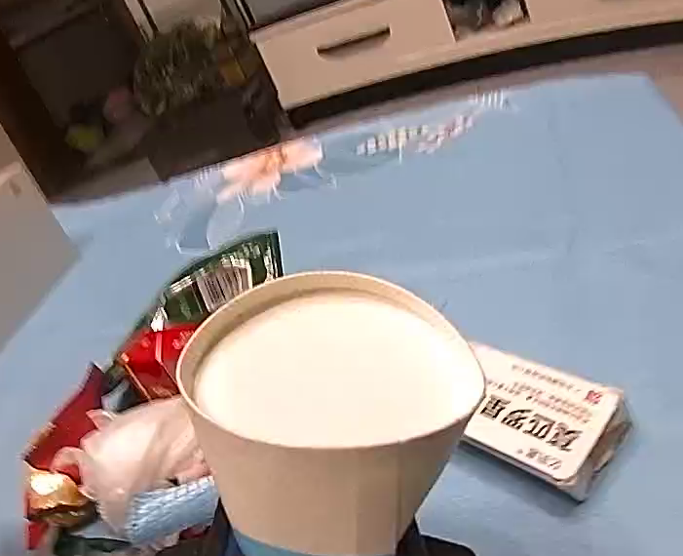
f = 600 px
estimated depth of the spot at pixel 230,535	10 cm
range delta the spot at pixel 242,61 minus the spot at pixel 543,180	156 cm
camera proximity the spot at pixel 673,546 vs the spot at pixel 245,462	The spot at pixel 245,462
lens-to-spot at pixel 647,305 distance	25 cm
the spot at pixel 168,317 depth estimate	30 cm
